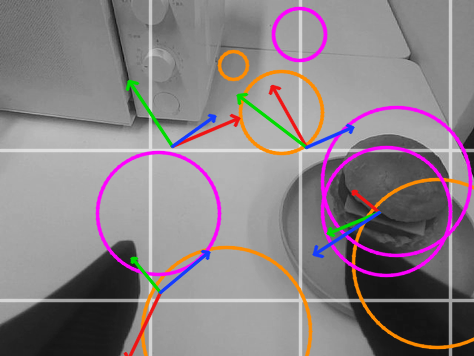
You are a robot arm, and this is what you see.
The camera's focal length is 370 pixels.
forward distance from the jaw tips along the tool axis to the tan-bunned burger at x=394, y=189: 225 millimeters
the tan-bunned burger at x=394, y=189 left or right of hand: Right
